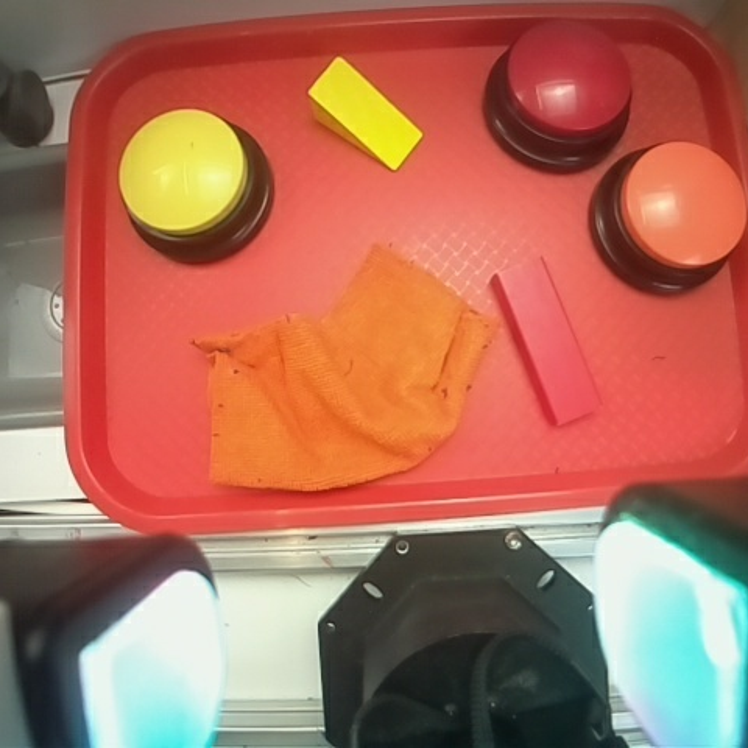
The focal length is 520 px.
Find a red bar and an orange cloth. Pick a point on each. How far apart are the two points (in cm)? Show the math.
Red bar: at (547, 337), depth ≈ 29.1 cm
Orange cloth: at (342, 376), depth ≈ 27.7 cm
Difference in the image plane ≈ 11.6 cm
Depth difference = 29.1 − 27.7 = 1.4 cm
Straight-line distance = √(difference in the image plane² + depth difference²) = √(11.6² + 1.4²) = 11.7 cm
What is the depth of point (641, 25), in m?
0.308
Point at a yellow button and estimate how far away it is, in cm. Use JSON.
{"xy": [183, 173], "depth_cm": 26.8}
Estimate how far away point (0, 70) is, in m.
0.284
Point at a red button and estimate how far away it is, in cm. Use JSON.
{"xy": [566, 86], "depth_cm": 27.9}
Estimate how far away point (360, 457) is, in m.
0.283
